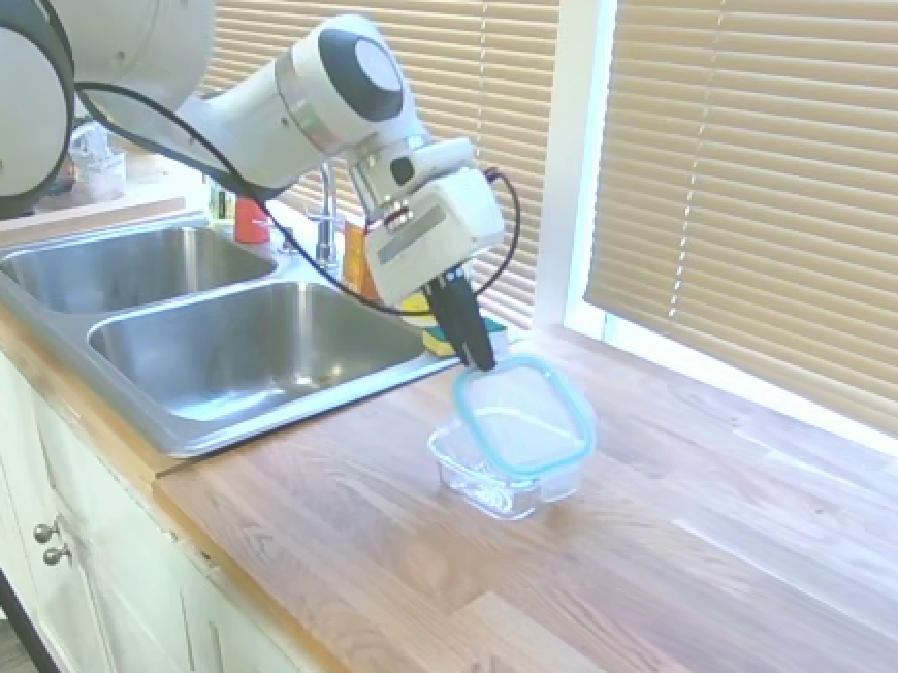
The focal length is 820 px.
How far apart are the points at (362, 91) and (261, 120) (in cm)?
9.1
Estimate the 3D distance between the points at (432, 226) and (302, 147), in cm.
13.6
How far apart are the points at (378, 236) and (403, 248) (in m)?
0.042
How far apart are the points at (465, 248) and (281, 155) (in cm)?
17.8
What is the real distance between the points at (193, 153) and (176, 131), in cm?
3.6
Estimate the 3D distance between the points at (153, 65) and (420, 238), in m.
0.330
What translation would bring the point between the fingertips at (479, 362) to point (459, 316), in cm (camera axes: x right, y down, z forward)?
-2.2, -4.2, -2.0
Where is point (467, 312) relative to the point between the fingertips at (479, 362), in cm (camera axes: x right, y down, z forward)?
-1.4, -4.6, -1.9
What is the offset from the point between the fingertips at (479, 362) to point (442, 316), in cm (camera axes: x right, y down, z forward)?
-3.6, -4.5, 0.3
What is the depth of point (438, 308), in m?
0.805
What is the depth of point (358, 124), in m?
0.683
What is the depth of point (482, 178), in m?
0.716
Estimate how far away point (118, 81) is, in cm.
49.3
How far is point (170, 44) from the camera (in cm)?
48.6
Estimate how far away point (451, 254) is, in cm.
74.2
